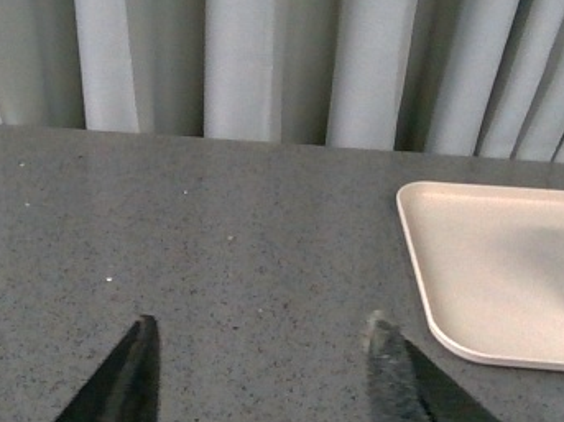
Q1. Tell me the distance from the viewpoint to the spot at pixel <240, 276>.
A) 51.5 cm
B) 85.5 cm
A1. A) 51.5 cm

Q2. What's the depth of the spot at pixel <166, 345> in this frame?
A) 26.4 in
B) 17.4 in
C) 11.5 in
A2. B) 17.4 in

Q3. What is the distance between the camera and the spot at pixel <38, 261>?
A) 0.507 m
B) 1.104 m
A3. A) 0.507 m

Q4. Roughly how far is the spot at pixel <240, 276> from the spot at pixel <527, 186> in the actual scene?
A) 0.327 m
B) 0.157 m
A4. A) 0.327 m

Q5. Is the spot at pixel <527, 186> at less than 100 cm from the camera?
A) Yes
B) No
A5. A) Yes

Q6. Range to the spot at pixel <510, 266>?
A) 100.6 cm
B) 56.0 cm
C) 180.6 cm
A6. B) 56.0 cm

